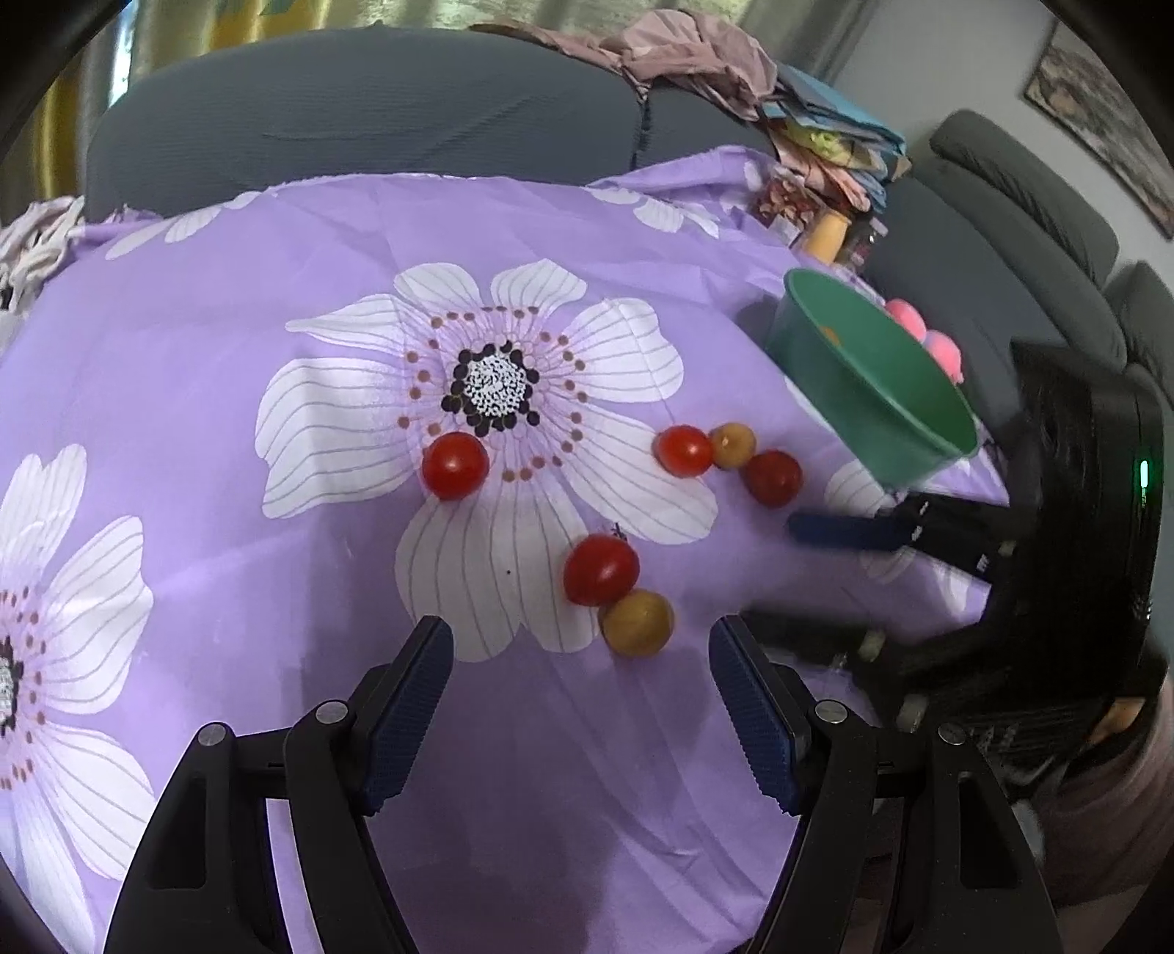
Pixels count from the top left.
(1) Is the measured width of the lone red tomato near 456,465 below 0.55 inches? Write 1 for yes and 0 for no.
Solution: 0
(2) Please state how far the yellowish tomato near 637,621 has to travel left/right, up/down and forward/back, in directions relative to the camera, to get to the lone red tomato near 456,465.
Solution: left 2.7 inches, up 2.3 inches, forward 0.6 inches
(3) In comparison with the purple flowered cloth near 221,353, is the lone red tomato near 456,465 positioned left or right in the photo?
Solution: right
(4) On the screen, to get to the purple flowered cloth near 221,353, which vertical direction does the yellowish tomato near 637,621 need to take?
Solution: up
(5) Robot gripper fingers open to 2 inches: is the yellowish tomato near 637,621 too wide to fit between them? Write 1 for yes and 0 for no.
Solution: 0
